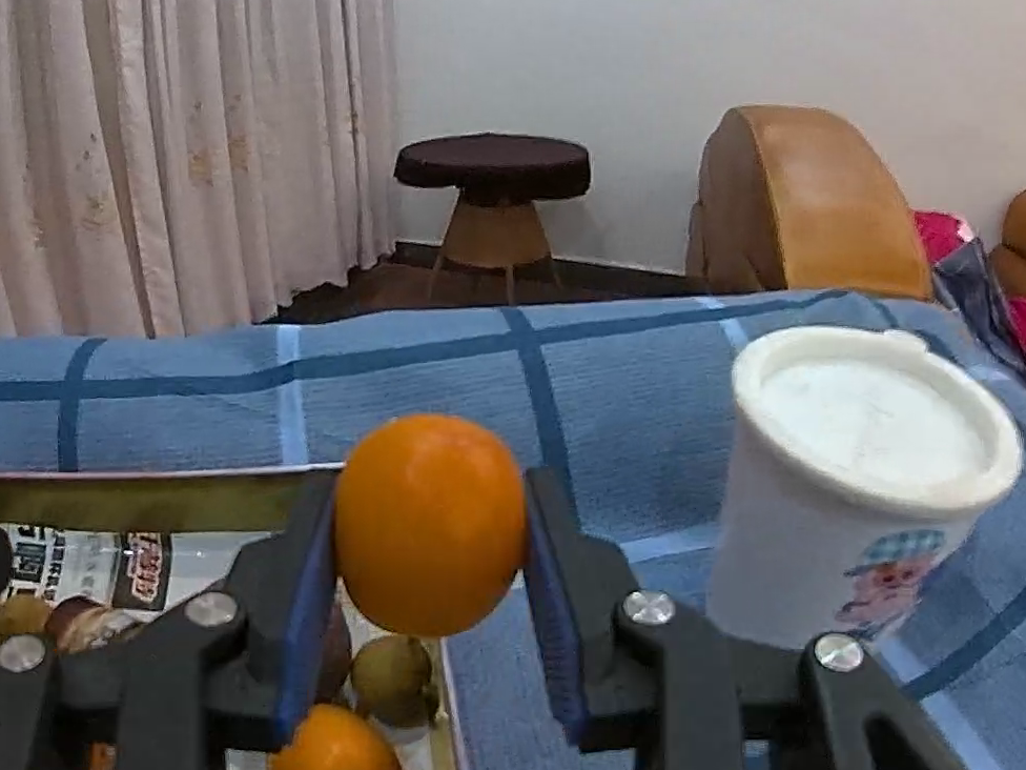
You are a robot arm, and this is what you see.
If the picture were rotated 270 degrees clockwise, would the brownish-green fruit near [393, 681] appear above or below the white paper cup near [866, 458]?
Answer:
below
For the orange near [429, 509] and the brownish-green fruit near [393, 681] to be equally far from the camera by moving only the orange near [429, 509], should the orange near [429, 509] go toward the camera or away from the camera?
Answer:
away from the camera
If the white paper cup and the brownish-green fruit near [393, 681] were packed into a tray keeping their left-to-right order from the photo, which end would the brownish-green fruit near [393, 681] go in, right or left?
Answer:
left
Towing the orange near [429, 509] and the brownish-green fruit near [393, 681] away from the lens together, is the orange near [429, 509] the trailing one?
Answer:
yes
